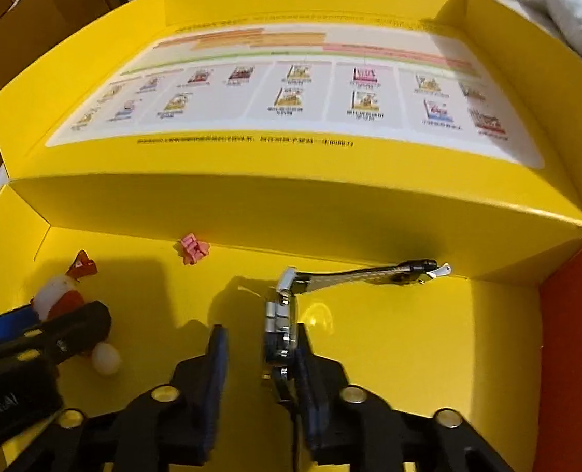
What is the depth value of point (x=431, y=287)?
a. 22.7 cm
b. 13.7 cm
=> b
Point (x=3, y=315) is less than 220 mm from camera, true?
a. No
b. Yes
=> b
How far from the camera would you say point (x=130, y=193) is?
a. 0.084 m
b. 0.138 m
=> b
